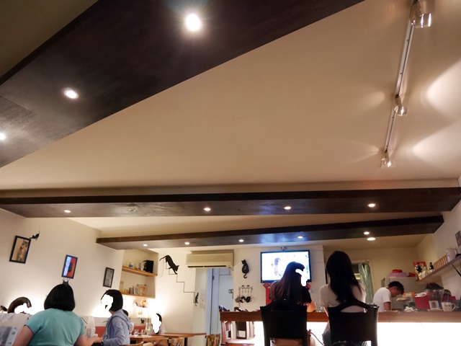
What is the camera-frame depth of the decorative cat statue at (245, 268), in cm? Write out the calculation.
Edge pixels: (245, 259), (245, 278)
Actual span across the view ≈ 39.4 cm
Apparent span = 278 - 259 = 19 px
Focal length ≈ 320 px
Depth = focal length · actual span / apparent span = 320 · 39.4 / 19 = 663.6 cm
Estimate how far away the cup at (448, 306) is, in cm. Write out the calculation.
Edge pixels: (441, 304), (454, 304)
Actual span across the view ≈ 12.9 cm
Apparent span = 454 - 441 = 13 px
Depth = focal length · actual span / apparent span = 320 · 12.9 / 13 = 317.5 cm
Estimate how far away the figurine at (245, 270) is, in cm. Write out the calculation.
Edge pixels: (245, 259), (245, 278)
Actual span across the view ≈ 39.4 cm
Apparent span = 278 - 259 = 19 px
Depth = focal length · actual span / apparent span = 320 · 39.4 / 19 = 663.6 cm
